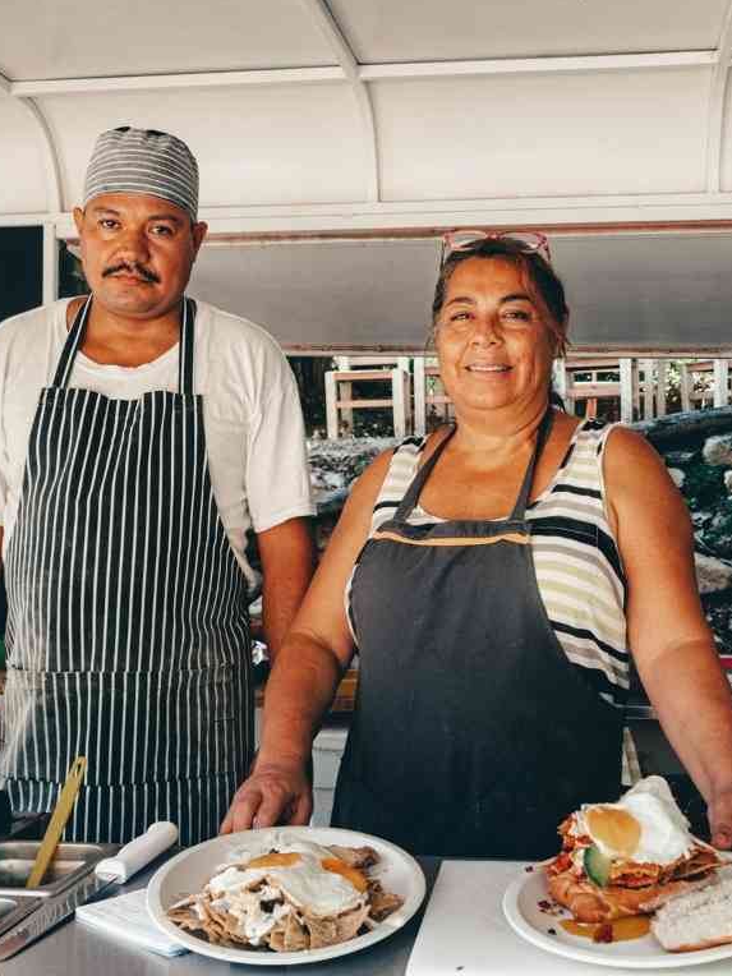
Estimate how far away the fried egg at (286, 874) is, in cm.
120.1
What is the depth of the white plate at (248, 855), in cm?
130.7
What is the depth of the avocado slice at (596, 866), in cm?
120.0
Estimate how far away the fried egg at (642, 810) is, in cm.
120.0
